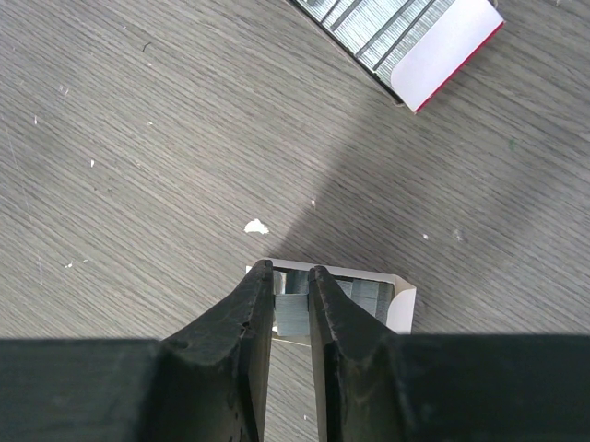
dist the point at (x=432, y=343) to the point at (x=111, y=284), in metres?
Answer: Just about 0.193m.
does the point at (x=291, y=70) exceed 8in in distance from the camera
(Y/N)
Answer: N
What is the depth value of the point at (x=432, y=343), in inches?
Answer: 1.3in.
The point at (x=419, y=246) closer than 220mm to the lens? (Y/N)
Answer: Y
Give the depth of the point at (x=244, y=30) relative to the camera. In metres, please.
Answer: 0.149m, roughly.
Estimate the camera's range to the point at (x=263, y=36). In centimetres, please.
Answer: Depth: 14.8cm.
